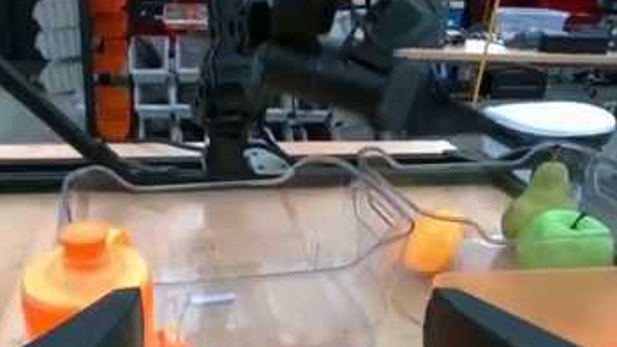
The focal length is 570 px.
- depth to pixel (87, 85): 2.49 metres
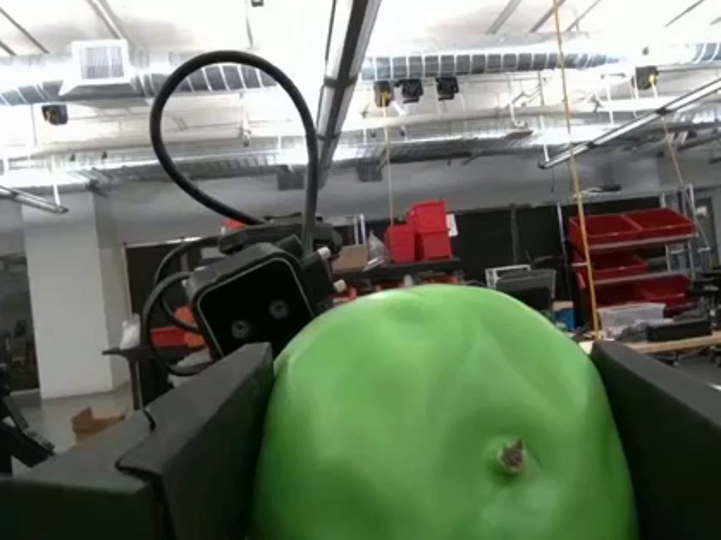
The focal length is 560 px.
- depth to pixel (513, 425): 0.08 metres
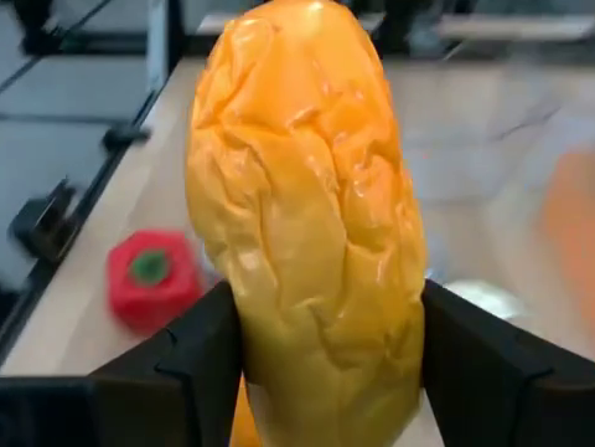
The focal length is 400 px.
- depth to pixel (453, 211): 0.42 metres
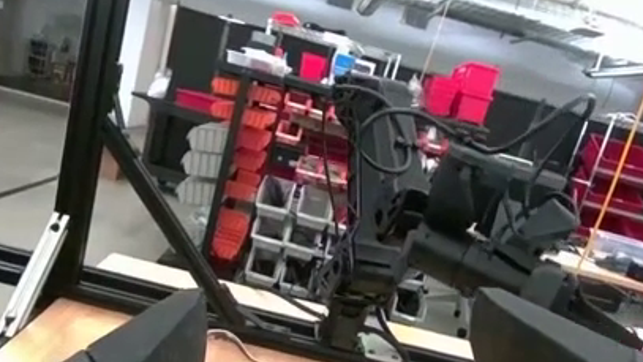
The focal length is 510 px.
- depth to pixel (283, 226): 2.23 metres
